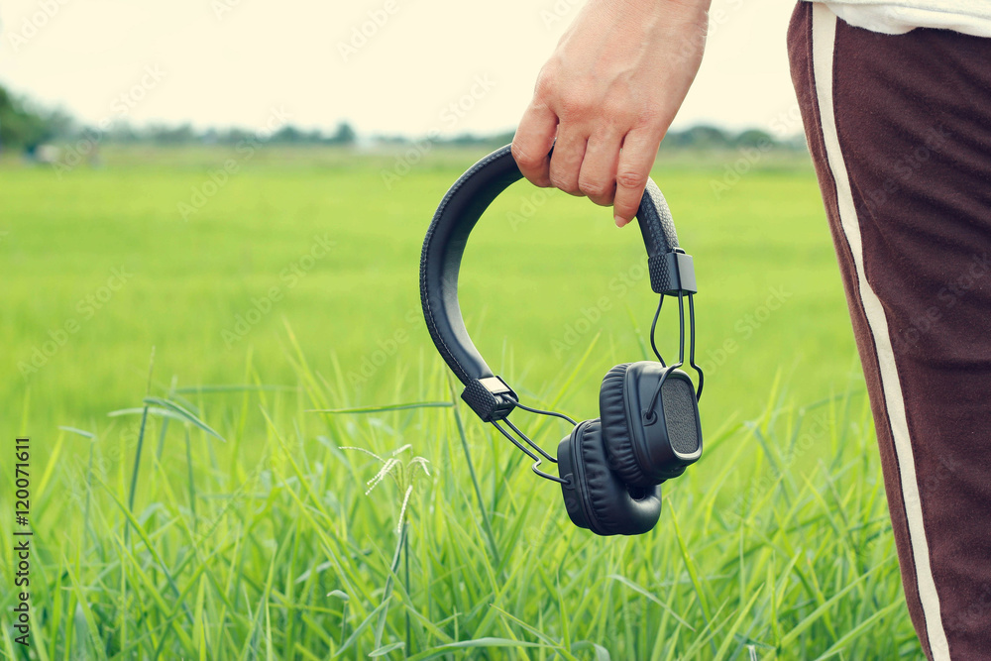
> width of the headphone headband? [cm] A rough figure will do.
14
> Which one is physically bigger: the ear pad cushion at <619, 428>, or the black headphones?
black headphones
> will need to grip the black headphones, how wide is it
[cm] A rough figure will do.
13
